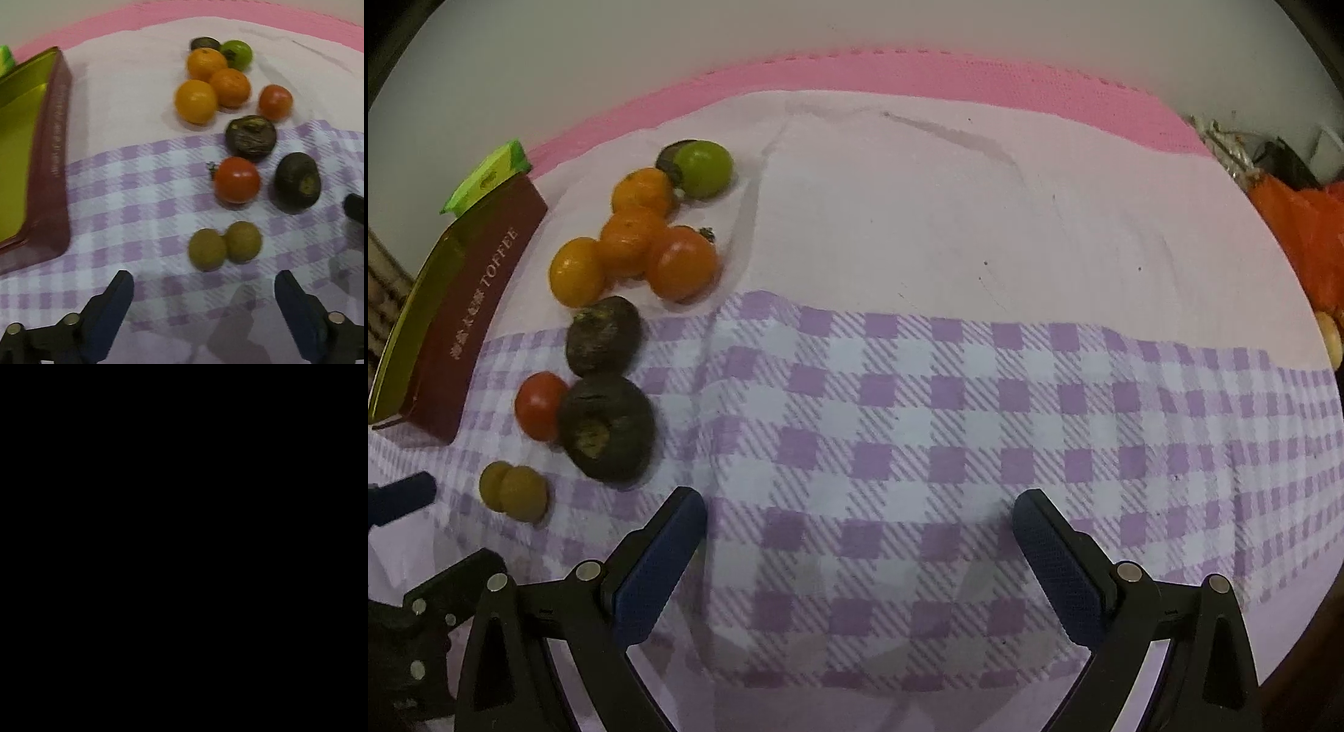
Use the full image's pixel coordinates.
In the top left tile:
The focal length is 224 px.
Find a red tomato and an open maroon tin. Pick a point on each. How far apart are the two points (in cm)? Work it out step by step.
Red tomato: pixel (237, 179), depth ≈ 13.5 cm
Open maroon tin: pixel (56, 170), depth ≈ 14.0 cm
Gap across the image ≈ 13.3 cm
Depth gap = 14.0 - 13.5 = 0.5 cm
Total distance = √(gap across the image² + depth gap²) = √(13.3² + 0.5²) = 13.3 cm
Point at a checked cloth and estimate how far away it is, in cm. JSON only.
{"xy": [142, 200], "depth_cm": 15.4}
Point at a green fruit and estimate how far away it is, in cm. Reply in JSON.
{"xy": [237, 53], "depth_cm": 18.5}
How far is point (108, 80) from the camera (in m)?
0.20
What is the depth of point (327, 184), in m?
0.17
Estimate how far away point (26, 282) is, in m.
0.13
